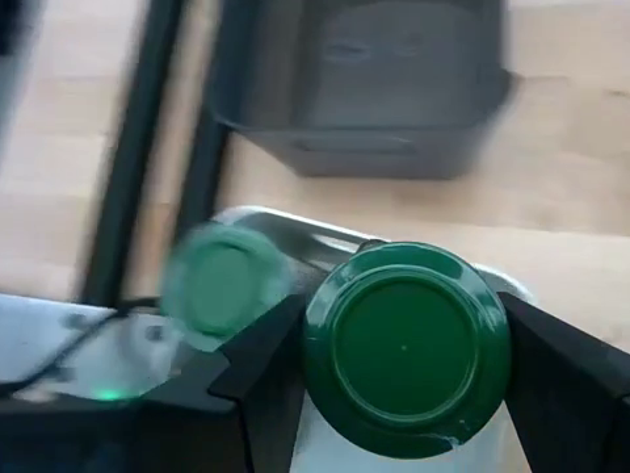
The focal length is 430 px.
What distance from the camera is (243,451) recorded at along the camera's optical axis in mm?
62

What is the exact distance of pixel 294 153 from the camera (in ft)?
0.73

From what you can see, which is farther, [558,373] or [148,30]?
[148,30]

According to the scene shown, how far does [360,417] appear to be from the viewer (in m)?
0.08

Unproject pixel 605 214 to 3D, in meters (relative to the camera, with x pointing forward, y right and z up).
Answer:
(0.216, 0.157, 0.012)

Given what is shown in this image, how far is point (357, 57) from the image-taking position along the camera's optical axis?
277 mm

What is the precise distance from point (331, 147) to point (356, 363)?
0.460ft

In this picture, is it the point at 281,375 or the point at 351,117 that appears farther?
the point at 351,117

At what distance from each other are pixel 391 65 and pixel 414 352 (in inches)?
9.06

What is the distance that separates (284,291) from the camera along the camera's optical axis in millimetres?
139

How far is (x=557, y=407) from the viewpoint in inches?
2.66

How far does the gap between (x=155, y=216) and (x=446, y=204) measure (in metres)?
0.19

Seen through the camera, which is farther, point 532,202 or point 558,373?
point 532,202

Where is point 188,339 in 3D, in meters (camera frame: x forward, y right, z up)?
(0.145, -0.042, -0.034)

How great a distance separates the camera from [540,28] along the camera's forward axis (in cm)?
24.8

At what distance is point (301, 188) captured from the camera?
268mm

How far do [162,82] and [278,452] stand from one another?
0.960 ft

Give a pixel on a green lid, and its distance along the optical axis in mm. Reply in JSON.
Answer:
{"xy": [404, 344], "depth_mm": 84}
